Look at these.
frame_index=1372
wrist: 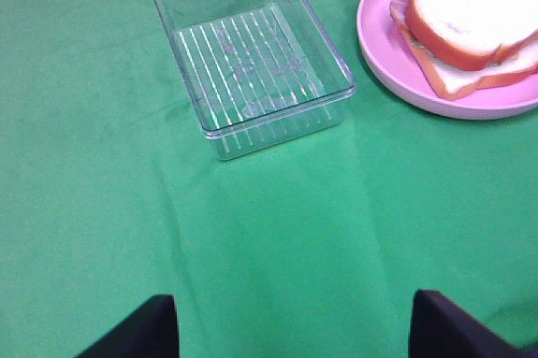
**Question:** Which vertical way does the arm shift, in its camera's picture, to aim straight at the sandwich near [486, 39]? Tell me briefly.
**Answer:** Should be up.

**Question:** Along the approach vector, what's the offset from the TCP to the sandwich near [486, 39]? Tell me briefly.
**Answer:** 12.9 inches forward.

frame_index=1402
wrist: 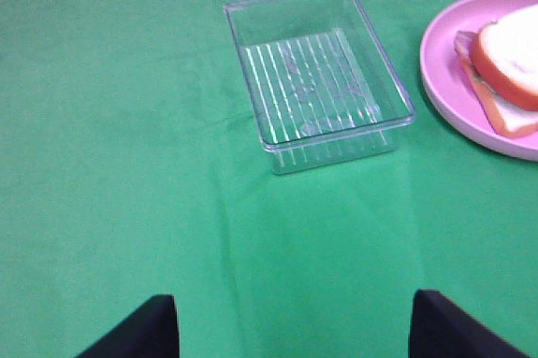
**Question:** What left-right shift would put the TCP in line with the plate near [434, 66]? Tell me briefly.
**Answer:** Approximately 5.9 inches to the right.

